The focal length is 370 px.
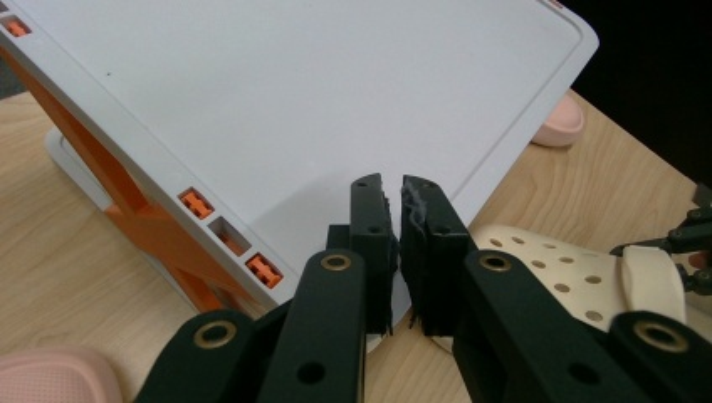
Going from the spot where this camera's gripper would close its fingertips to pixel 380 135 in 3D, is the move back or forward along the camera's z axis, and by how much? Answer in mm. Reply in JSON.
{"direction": "forward", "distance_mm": 22}

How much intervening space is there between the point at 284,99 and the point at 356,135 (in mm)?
28

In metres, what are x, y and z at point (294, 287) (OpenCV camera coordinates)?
(-0.016, 0.022, 0.095)

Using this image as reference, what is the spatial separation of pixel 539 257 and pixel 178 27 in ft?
0.861

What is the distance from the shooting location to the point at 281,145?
0.392 ft

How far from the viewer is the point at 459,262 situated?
7.7cm

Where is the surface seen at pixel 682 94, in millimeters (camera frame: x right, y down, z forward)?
(498, -163, 553)

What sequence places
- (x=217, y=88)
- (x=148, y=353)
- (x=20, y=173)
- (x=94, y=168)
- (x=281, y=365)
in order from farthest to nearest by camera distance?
(x=20, y=173) > (x=148, y=353) > (x=94, y=168) > (x=217, y=88) > (x=281, y=365)

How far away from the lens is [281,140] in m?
0.120

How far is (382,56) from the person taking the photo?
15.5 cm

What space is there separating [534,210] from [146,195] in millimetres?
346

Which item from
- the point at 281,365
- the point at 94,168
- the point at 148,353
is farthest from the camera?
the point at 148,353

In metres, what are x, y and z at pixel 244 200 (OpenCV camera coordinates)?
(-0.033, 0.000, 0.106)

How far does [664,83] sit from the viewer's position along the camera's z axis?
564 millimetres

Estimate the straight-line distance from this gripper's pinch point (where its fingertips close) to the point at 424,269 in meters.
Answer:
0.035

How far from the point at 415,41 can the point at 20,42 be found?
14.3 cm

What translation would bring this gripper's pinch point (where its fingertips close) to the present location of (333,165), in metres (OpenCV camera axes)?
(-0.017, -0.014, 0.010)

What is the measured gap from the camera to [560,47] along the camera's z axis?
198 mm

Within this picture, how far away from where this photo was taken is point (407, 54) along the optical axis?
0.160 m

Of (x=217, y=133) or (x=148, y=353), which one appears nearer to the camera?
(x=217, y=133)

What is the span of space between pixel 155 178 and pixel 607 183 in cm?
47.2

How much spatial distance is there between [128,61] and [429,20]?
0.132 metres

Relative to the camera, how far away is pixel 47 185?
25.7 centimetres

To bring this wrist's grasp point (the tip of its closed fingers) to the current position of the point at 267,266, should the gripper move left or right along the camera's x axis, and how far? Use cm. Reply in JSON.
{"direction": "left", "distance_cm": 3.3}

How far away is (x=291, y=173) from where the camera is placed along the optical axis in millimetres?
115

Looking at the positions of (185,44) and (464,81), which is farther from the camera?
(464,81)

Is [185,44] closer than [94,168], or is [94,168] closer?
[185,44]
